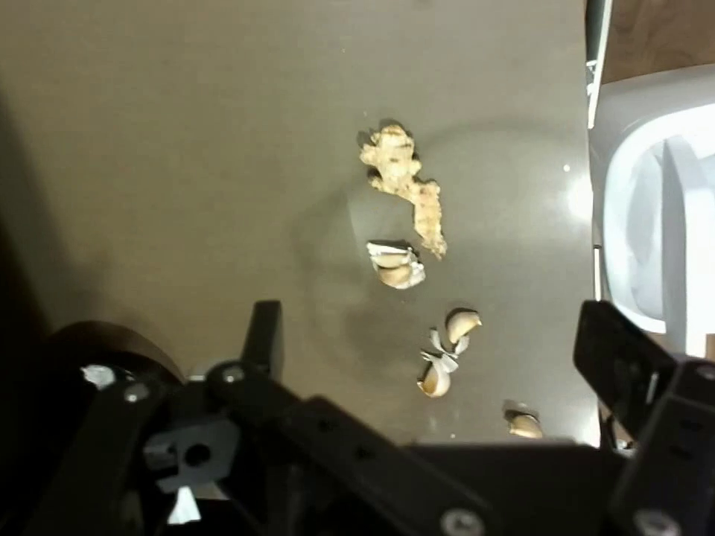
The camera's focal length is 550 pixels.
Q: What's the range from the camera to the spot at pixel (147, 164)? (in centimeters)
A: Approximately 46.1 centimeters.
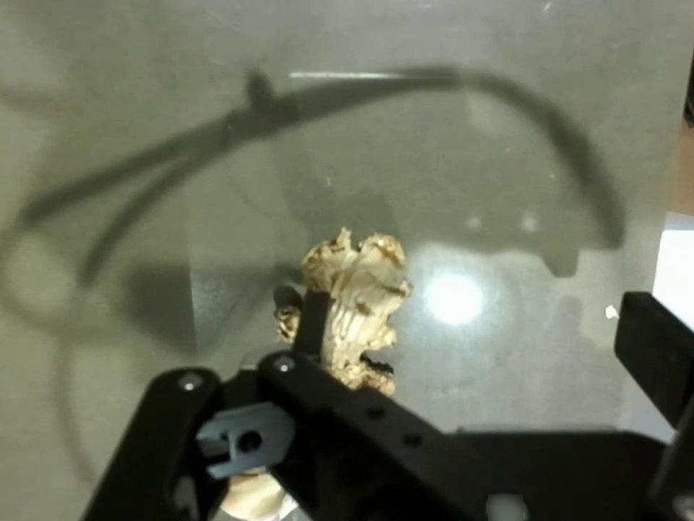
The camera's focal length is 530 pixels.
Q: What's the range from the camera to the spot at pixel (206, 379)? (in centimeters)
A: Approximately 11.1 centimeters.
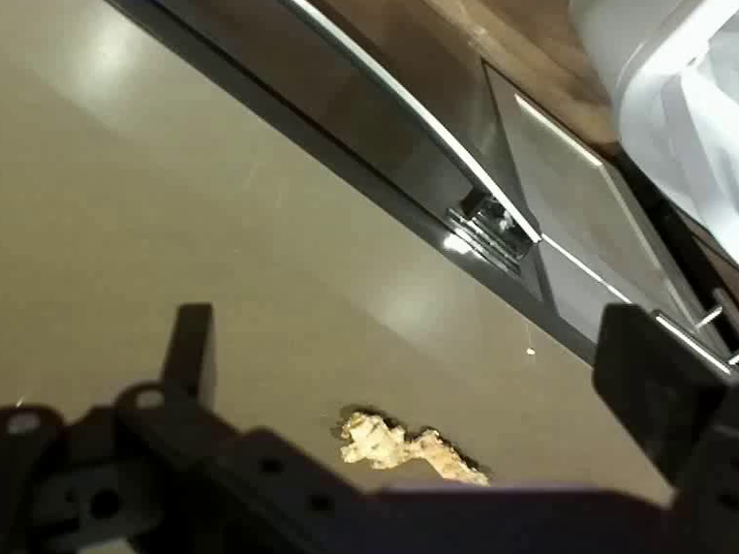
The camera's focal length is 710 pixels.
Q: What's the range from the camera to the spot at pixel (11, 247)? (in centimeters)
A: Approximately 44.7 centimeters.
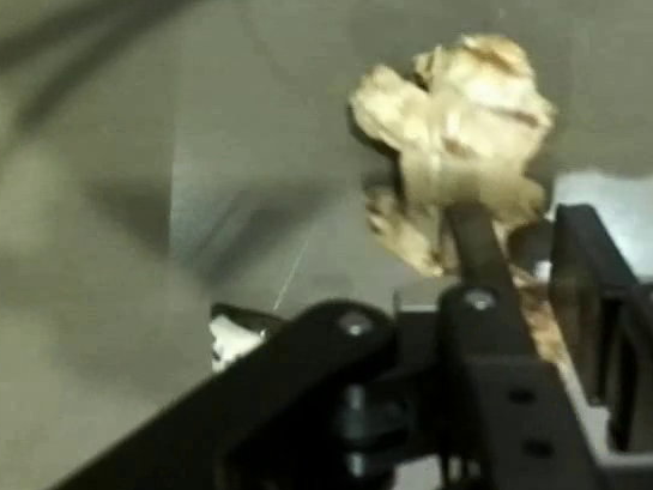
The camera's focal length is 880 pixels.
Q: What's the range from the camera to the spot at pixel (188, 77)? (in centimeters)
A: Approximately 19.4 centimeters.
